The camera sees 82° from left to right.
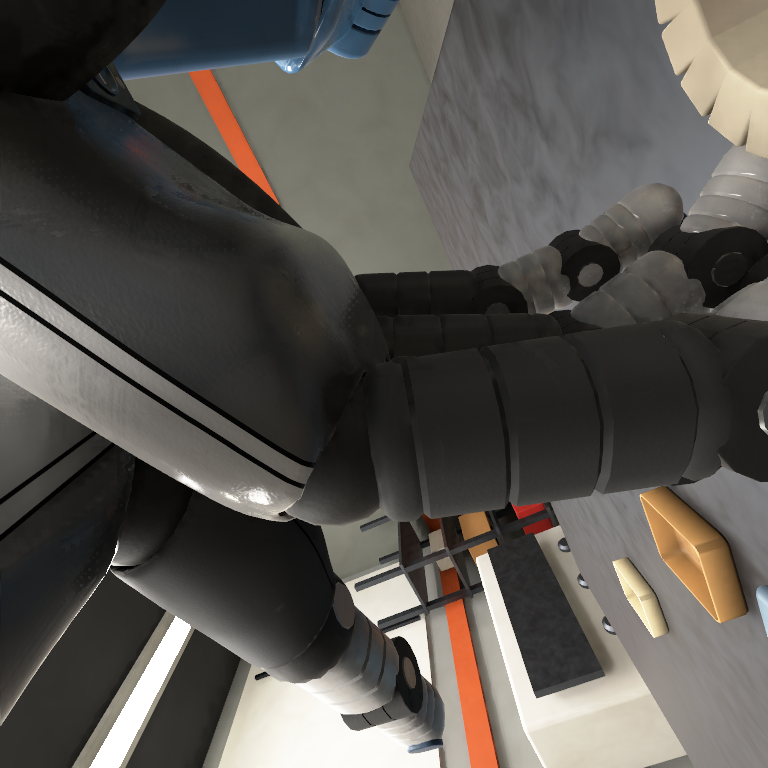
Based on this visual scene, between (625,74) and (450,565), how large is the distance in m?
5.373

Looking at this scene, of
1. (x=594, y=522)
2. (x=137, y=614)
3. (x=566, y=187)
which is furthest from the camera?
(x=137, y=614)

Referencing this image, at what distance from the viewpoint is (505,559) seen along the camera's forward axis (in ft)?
12.657

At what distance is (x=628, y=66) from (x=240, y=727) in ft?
19.281

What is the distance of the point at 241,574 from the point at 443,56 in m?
0.684

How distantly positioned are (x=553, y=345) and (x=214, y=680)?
6.231m

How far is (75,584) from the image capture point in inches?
2.95

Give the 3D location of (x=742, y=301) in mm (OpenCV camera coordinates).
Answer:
(55, -13, 68)

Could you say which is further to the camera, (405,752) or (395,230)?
(395,230)

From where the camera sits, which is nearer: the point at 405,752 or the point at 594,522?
the point at 594,522

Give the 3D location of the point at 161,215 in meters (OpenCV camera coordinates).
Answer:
(-0.028, -0.021, 0.054)

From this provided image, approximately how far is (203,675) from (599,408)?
6.097 meters

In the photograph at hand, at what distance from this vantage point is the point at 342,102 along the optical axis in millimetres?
4262

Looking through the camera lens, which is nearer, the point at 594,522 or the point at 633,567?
the point at 633,567

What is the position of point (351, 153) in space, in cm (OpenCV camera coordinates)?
(-32.6, -231.4, 439.6)

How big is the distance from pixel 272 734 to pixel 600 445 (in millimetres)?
5525

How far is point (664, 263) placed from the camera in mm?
110

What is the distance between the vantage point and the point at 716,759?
874 mm

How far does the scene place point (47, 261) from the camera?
5.0 cm

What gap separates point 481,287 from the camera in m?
0.135

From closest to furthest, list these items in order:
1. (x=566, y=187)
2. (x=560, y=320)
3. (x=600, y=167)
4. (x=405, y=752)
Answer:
(x=560, y=320), (x=600, y=167), (x=566, y=187), (x=405, y=752)

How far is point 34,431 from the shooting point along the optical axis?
7.5 centimetres

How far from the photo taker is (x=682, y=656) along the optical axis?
0.768 metres
